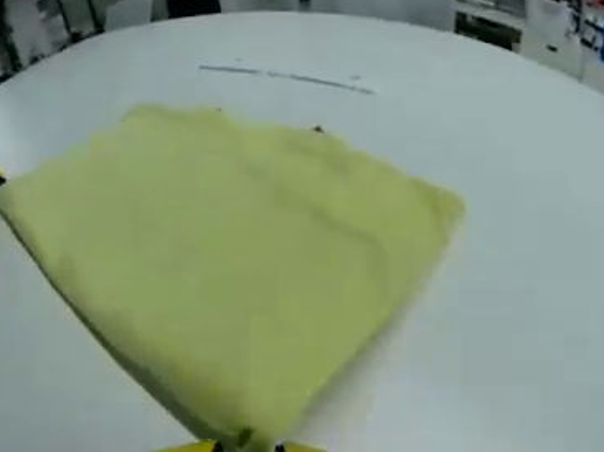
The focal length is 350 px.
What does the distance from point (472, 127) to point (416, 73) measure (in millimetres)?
173

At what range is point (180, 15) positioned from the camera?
7.857 ft

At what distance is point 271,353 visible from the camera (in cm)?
14.5

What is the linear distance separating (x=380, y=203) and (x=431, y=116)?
17.8cm

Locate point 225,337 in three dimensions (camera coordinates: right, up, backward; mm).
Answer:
(-35, -51, -152)

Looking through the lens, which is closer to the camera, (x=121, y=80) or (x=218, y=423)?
(x=218, y=423)

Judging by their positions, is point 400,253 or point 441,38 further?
point 441,38

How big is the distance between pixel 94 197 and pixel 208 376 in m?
0.190

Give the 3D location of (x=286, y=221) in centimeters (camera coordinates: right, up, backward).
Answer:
(-0.9, 0.2, -20.8)

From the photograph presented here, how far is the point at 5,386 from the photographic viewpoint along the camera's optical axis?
0.123 meters

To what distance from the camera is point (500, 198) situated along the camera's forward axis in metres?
0.231

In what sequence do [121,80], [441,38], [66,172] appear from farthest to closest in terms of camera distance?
1. [441,38]
2. [121,80]
3. [66,172]

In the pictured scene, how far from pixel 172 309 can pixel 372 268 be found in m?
0.104

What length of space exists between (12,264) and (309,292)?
0.717 ft

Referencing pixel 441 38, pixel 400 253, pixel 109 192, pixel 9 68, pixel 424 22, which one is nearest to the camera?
pixel 400 253

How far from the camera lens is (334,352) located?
144mm

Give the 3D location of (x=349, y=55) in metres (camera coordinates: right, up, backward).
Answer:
(0.084, 0.276, -0.516)

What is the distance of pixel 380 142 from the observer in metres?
0.286

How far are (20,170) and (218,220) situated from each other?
11.72 inches

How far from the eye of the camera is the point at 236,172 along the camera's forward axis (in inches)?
9.89

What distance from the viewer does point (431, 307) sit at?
0.535ft

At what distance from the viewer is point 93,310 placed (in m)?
0.163

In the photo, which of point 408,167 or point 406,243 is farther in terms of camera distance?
point 408,167
